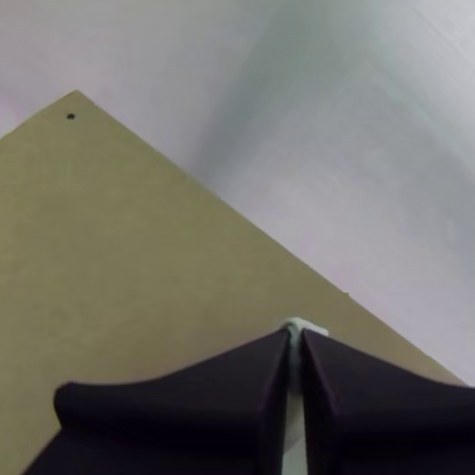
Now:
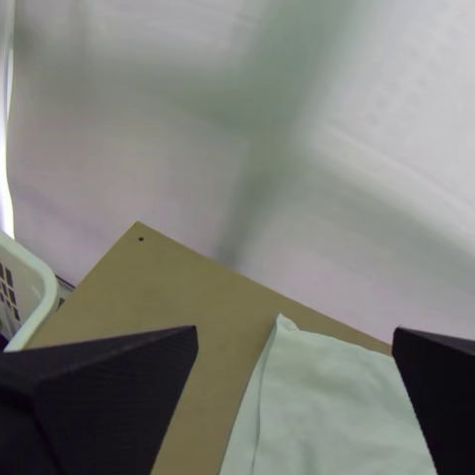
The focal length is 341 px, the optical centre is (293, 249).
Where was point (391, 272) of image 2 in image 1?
[453, 248]
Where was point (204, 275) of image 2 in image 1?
[158, 191]
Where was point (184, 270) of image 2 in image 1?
[126, 177]
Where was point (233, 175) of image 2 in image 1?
[245, 34]
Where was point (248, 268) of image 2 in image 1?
[237, 193]
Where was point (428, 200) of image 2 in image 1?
out of view
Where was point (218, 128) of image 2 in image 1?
out of view
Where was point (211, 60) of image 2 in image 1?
out of view
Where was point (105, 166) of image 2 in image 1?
[60, 13]
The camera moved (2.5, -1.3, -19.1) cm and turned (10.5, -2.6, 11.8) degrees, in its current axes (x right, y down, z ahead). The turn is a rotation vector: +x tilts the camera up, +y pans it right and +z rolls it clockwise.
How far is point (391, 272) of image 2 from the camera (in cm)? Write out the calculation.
In image 1: (453, 248)
Lens distortion: too large to triangulate
Depth: about 48.6 cm
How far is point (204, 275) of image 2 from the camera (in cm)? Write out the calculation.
In image 1: (158, 191)
Lens distortion: too large to triangulate
Depth: about 42.4 cm
